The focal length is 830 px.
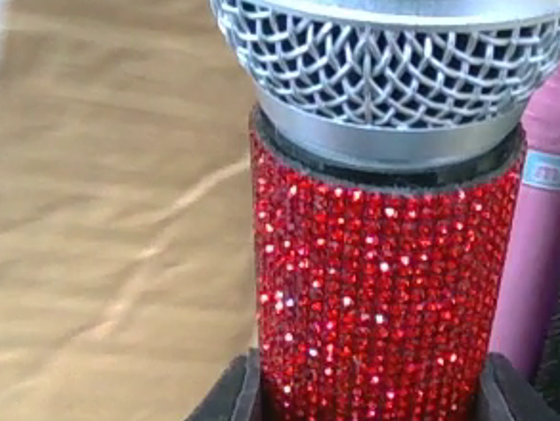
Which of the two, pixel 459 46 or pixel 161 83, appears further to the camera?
pixel 161 83

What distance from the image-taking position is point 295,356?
0.12 m

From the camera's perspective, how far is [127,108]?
172 millimetres

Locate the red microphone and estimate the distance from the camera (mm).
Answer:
(387, 268), 102 mm

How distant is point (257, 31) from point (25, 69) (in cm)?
9.4

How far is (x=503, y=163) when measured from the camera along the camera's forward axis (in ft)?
0.33

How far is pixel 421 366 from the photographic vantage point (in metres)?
0.11

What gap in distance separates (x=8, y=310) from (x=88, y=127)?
4.2 centimetres

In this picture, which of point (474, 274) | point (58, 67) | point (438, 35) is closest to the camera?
point (438, 35)

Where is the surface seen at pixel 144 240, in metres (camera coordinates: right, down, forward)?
(-0.027, 0.006, 0.177)

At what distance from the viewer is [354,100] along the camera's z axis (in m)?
0.09

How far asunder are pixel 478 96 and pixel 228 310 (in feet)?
0.34

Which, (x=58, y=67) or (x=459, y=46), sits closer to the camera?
(x=459, y=46)

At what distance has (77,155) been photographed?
17.5cm

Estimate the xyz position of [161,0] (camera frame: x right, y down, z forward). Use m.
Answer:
(-0.023, -0.042, 0.167)

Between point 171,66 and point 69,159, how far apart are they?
0.092ft

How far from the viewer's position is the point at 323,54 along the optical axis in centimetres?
8.7

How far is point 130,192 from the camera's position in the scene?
0.17 meters
